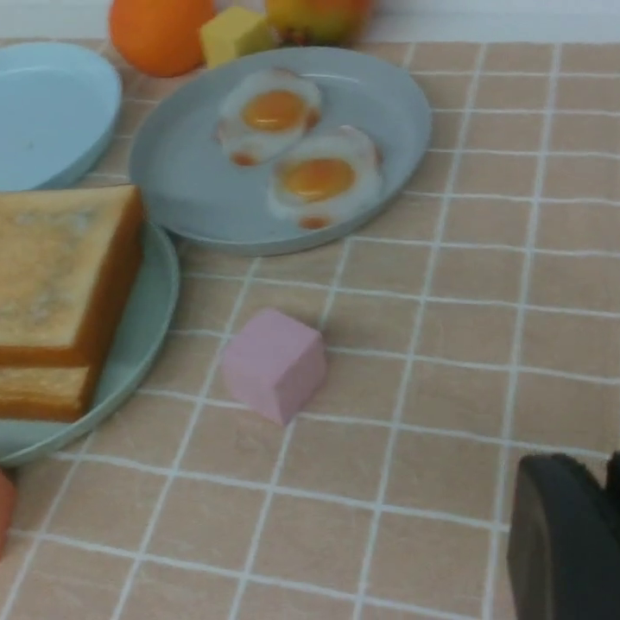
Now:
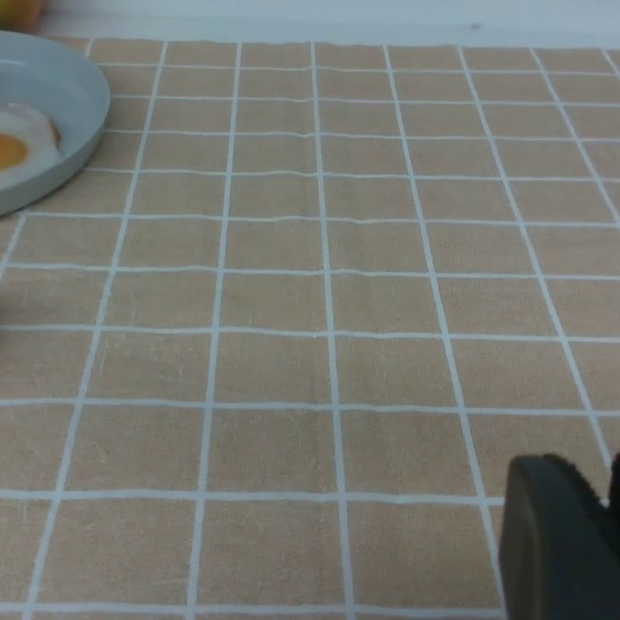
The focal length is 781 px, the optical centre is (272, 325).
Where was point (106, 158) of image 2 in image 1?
[420, 180]
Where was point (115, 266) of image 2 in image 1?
[425, 296]
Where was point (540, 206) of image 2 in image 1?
out of view
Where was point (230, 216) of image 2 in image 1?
[535, 247]
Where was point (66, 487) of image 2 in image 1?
[385, 501]
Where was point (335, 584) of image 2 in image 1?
out of view
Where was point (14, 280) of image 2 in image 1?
[342, 304]
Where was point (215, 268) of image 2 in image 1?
[516, 304]
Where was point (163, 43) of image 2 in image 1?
[481, 46]
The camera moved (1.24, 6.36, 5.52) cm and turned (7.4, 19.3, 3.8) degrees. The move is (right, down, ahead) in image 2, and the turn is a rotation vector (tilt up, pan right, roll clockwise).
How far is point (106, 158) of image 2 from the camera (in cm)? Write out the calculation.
In image 1: (420, 180)
Lens distortion: small
With the camera's turn undone = (420, 180) rotated by (-7.4, -19.3, -3.8) degrees = (147, 283)
Disparity in y = 283 − 158 = 125 px
Pixels from centre = 283 − 325 = -42 px
Depth = (focal length × move down − pixels from centre × move ahead) / disparity = (781 × 6.36 − (-42) × 5.52) / 125 = (4967.16 − (-231.84)) / 125 = 5199 / 125 = 41.6 cm
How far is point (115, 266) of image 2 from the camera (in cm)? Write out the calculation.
In image 1: (425, 296)
Lens distortion: small
With the camera's turn undone = (425, 296) rotated by (-7.4, -19.3, -3.8) degrees = (160, 397)
Disparity in y = 397 − 266 = 131 px
Pixels from centre = 397 − 325 = 72 px
Depth = (focal length × move down − pixels from centre × move ahead) / disparity = (781 × 6.36 − 72 × 5.52) / 131 = (4967.16 − 397.44) / 131 = 4569.72 / 131 = 34.9 cm
